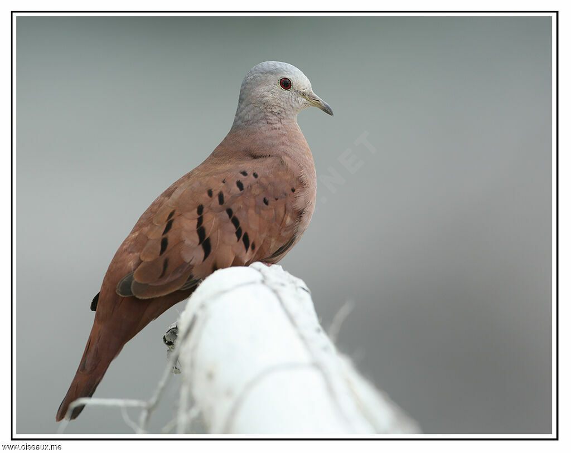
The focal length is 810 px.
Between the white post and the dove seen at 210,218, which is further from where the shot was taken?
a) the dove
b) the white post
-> a
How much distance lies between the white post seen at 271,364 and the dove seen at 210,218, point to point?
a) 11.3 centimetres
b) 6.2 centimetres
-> a
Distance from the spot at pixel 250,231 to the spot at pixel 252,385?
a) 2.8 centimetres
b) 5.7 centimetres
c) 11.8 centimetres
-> c
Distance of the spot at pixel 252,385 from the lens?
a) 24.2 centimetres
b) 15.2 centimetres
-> a
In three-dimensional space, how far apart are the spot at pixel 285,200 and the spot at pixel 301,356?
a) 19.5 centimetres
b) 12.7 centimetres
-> b
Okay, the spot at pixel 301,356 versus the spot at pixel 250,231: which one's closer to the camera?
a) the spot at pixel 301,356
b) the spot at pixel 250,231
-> a
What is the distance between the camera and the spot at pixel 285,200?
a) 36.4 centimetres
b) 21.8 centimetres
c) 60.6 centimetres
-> a
